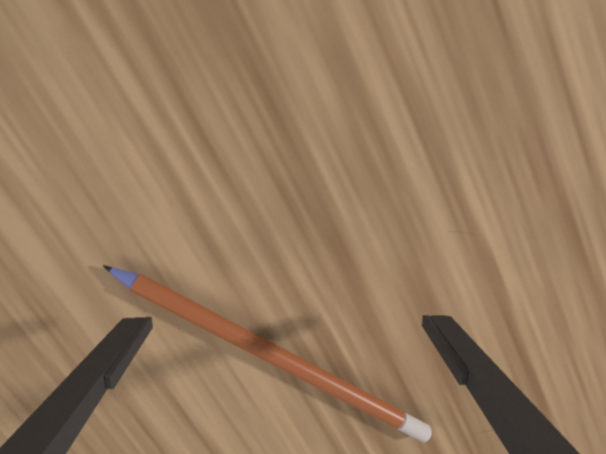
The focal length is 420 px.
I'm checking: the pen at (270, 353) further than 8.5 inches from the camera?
No

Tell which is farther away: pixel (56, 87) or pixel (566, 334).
Pixel (566, 334)

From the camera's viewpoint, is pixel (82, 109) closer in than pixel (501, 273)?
Yes

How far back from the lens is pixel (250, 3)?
5.2 inches

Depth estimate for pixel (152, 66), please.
5.3 inches

